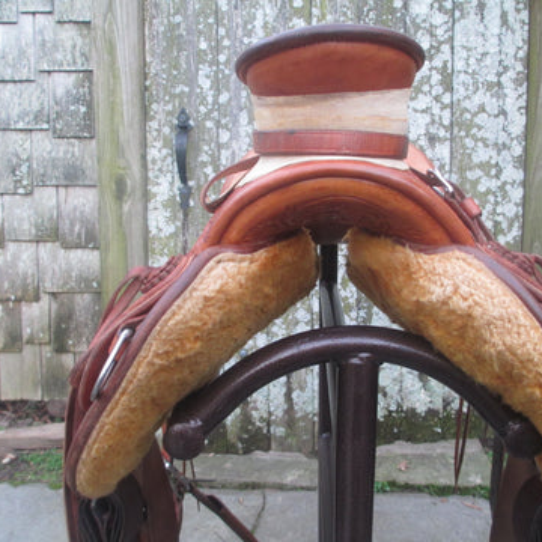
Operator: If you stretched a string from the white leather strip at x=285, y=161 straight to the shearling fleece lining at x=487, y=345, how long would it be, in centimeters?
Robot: 26.6cm
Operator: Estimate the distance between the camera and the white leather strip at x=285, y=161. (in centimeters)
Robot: 70.7cm
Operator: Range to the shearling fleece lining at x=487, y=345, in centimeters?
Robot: 65.3cm
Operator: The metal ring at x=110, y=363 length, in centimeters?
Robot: 7.9cm
